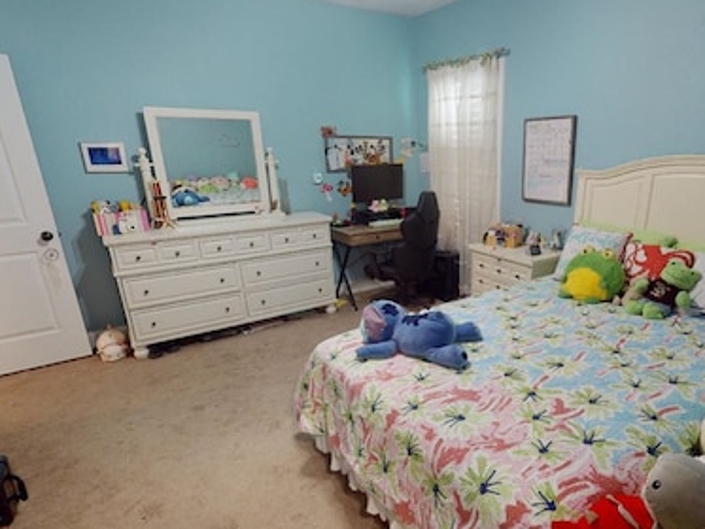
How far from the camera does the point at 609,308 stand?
2.20 m

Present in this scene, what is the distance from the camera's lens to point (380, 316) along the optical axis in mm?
2058

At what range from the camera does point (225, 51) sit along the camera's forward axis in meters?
3.89

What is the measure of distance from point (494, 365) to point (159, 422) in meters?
1.93

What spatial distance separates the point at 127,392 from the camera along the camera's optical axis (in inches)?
123

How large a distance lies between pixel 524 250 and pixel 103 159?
3088 mm

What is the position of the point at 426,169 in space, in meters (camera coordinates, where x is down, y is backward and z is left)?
(-0.96, -4.63, -0.79)

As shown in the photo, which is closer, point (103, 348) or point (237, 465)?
point (237, 465)

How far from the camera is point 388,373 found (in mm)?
1807

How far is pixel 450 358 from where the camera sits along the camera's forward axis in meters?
1.76

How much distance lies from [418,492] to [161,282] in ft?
8.84

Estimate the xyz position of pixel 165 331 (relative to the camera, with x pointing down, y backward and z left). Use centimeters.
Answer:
(50, -366, 128)

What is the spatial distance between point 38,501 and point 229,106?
2878 mm

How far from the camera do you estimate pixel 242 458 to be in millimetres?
2342

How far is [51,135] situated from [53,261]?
842 millimetres

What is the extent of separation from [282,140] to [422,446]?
3298 millimetres

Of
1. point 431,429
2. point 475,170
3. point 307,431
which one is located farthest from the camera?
point 475,170

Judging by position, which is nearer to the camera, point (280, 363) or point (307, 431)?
point (307, 431)

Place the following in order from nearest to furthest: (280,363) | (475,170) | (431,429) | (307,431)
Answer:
1. (431,429)
2. (307,431)
3. (280,363)
4. (475,170)

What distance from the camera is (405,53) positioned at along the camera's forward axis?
4.48 m

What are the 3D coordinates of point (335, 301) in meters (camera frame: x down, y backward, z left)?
(0.34, -4.23, 0.10)

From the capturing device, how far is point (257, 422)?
2629mm

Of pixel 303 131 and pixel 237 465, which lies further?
pixel 303 131
